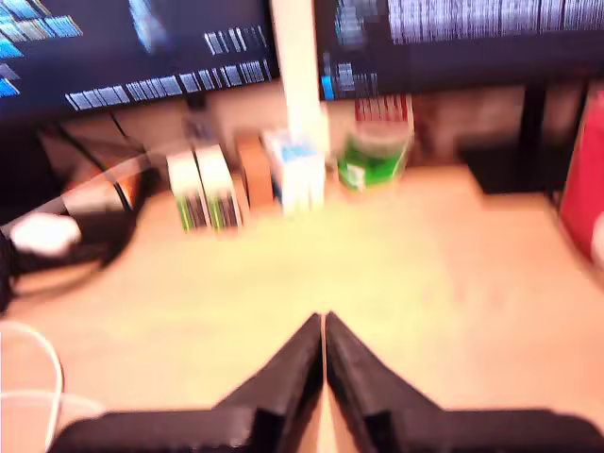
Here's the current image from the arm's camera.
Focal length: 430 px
The distance from the camera to point <415, 126> is 60.9 cm.
Of point <228, 203> and point <169, 392>, the one farther from the camera is point <228, 203>.
In this image, the depth of point <123, 90> is roughly 44.9 cm.
The estimated depth of point <165, 47> from the camera is 44.6 cm.
Point <351, 206> lies at roughly 50.1 cm from the camera.
Relative to the camera, point <55, 62> sits at a depth of 41.6 cm.
Measured in 3D, the distance from point <351, 206> to point <165, 47> is 26.1 cm.
